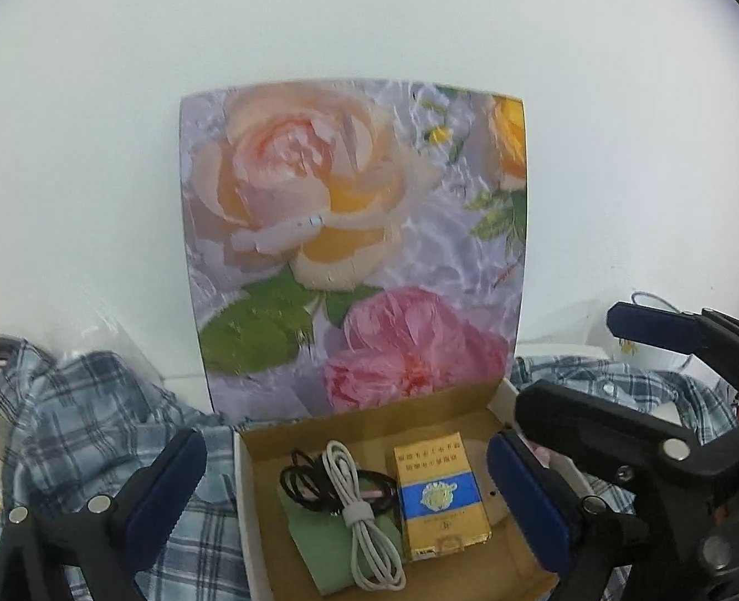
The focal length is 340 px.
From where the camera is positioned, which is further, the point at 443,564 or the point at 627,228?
the point at 627,228

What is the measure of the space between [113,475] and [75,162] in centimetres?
29.8

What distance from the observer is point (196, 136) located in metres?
0.228

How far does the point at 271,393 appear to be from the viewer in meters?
0.291

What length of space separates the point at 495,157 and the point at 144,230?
12.87 inches

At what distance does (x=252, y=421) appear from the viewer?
0.294 m

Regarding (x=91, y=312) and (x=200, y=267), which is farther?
(x=91, y=312)

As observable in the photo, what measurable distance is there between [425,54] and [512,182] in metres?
0.141

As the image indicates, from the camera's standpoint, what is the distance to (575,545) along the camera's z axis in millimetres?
50

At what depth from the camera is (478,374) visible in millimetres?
318

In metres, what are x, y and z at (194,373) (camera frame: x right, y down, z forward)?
(-0.200, 0.081, 0.345)

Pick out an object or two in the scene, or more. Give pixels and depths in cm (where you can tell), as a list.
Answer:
- rose picture board [353,246]: 27.0 cm
- green cloth [328,547]: 18.3 cm
- coiled white cable [366,519]
- blue plaid shirt [92,418]: 21.2 cm

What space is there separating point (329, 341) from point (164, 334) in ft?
0.622

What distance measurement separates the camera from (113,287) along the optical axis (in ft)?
0.919

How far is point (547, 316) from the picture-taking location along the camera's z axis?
16.53 inches

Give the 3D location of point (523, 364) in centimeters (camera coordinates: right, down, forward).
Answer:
(17.3, 6.8, 34.8)

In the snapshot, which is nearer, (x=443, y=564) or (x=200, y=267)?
(x=443, y=564)

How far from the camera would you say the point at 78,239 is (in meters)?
0.247
